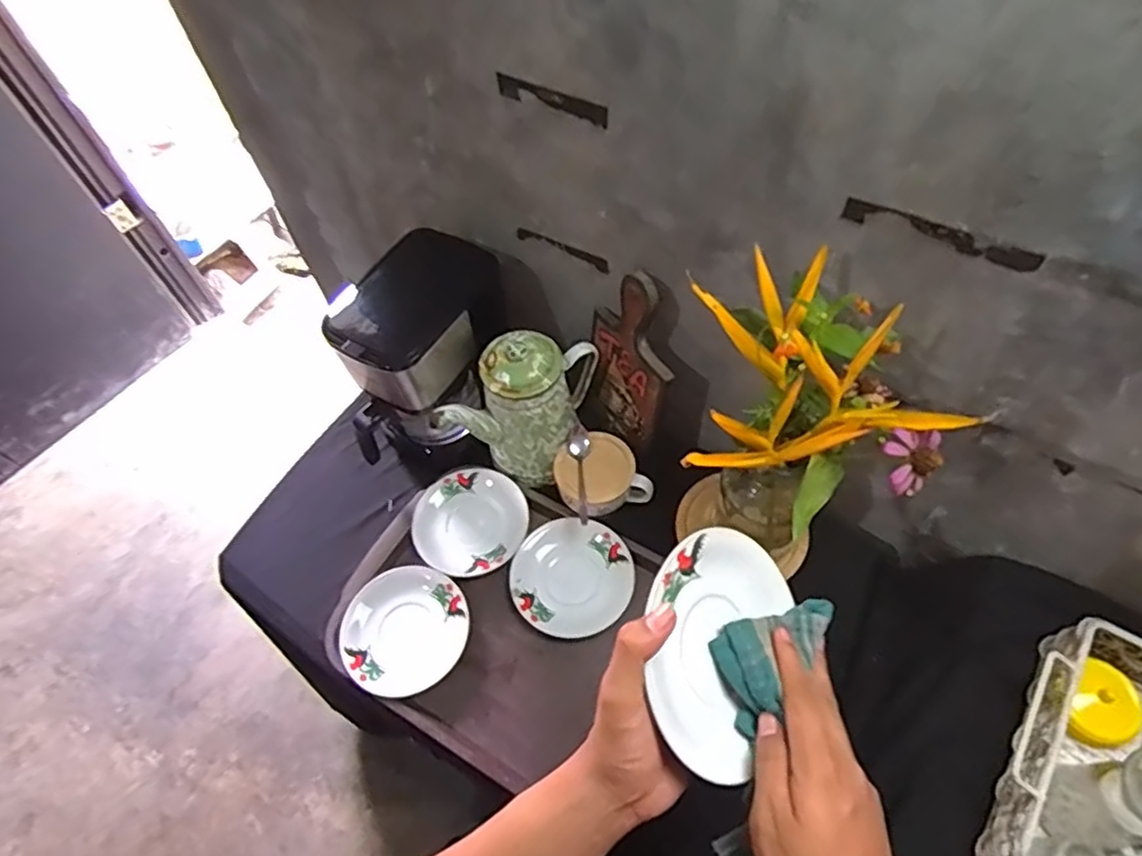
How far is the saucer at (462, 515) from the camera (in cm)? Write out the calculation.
Endpoints: (411, 522), (529, 522)
Physical size ~ 14.9 cm
Size in the image = 529 - 411 = 118 px
Focal length ~ 650 px
Distance = focal length * physical size / size in the image = 650 * 14.9 / 118 = 82.1 cm
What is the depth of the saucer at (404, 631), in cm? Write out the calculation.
Endpoints: (404, 565), (404, 698)
Physical size ~ 15.1 cm
Size in the image = 698 - 565 = 133 px
Distance = focal length * physical size / size in the image = 650 * 15.1 / 133 = 73.8 cm
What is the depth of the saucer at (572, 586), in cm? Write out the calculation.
Endpoints: (508, 578), (635, 578)
Physical size ~ 15.2 cm
Size in the image = 635 - 508 = 127 px
Distance = focal length * physical size / size in the image = 650 * 15.2 / 127 = 77.8 cm
